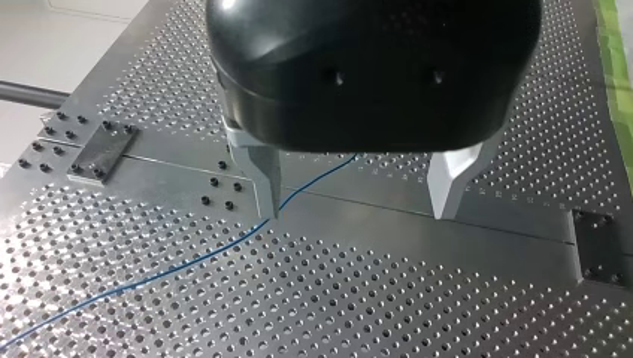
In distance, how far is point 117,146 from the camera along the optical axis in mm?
597

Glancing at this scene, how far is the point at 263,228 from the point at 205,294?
100 millimetres

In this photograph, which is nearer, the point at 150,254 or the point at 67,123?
the point at 150,254

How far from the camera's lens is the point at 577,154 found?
63.4cm

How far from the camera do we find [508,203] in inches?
22.66

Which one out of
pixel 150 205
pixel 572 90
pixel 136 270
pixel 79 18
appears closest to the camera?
pixel 136 270

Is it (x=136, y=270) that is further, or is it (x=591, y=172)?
(x=591, y=172)

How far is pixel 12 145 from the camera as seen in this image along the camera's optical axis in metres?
1.573

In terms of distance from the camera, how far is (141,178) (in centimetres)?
57.3

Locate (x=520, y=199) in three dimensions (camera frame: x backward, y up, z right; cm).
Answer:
(-58.1, -0.8, 25.3)

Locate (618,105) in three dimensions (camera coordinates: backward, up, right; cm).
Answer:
(-70.3, 13.6, 45.9)

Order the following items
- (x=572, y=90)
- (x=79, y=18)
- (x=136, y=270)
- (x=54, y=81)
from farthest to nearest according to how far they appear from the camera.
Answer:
(x=79, y=18) > (x=54, y=81) > (x=572, y=90) > (x=136, y=270)

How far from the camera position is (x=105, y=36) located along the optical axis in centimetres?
189.8

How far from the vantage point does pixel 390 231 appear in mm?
542

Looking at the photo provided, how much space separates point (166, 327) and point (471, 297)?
322mm

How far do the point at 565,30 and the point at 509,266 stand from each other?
1.745 ft

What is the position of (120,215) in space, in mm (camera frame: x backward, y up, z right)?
(-537, -26, -238)

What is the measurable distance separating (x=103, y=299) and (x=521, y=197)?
1.660ft

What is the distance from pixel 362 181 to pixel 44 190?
1.284 feet

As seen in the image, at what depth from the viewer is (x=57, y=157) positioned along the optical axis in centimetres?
58.6

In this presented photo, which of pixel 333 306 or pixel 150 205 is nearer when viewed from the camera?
pixel 333 306

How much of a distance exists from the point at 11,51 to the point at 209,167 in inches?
68.87

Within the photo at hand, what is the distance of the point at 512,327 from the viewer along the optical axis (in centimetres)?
47.7
